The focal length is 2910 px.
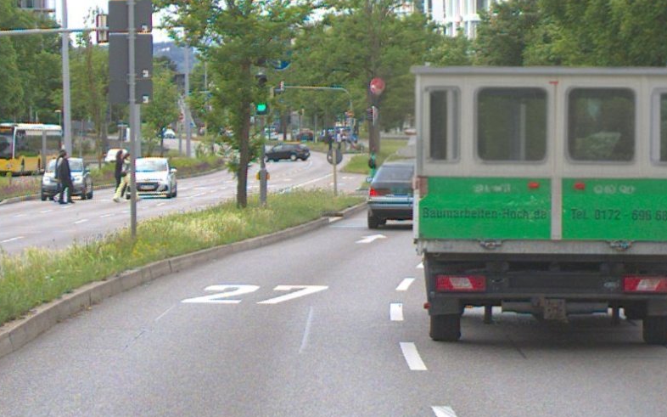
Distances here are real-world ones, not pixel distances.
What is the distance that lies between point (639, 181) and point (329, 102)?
1464 inches

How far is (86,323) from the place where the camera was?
25.6m

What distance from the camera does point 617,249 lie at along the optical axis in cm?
2195

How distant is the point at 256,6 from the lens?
56545 millimetres

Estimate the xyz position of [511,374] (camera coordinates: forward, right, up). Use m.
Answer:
(20.48, 1.25, -1.15)

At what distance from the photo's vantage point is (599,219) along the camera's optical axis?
2185 cm

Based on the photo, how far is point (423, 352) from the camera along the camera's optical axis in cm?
2243

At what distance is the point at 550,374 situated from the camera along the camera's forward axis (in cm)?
2047

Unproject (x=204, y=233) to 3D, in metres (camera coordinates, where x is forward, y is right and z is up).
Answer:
(41.74, -1.86, -0.36)

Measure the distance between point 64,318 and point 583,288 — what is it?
4466 millimetres

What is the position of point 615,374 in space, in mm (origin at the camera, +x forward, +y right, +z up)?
(20575, 1988, -1164)

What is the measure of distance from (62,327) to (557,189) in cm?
440

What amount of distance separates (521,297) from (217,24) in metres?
35.0

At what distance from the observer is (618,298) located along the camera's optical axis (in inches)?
878

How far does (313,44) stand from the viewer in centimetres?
6276

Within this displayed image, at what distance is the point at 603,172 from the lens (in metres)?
22.0

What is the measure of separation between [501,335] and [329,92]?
36.7 meters
